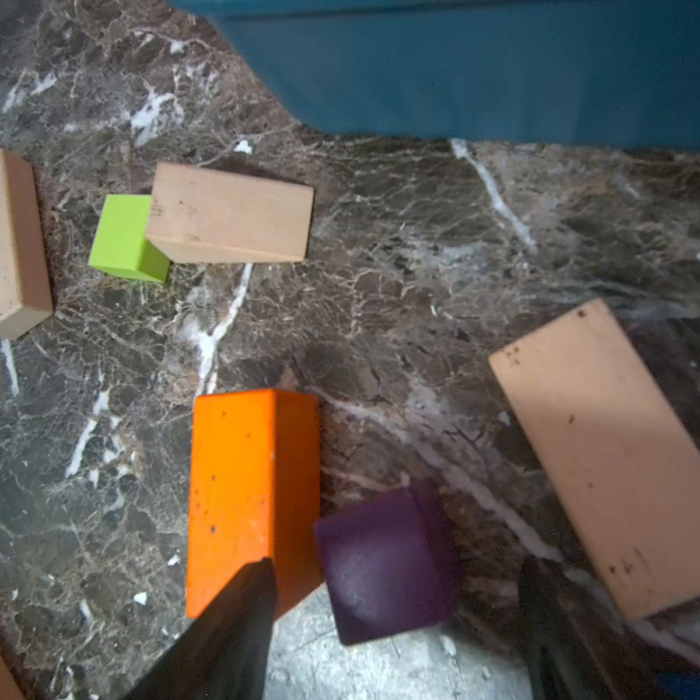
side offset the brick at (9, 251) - 18.1 centimetres left.
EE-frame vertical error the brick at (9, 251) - 4.9 centimetres up.
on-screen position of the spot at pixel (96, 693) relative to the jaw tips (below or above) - Below.
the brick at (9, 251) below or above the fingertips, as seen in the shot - Above.
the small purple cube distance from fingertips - 0.8 centimetres.
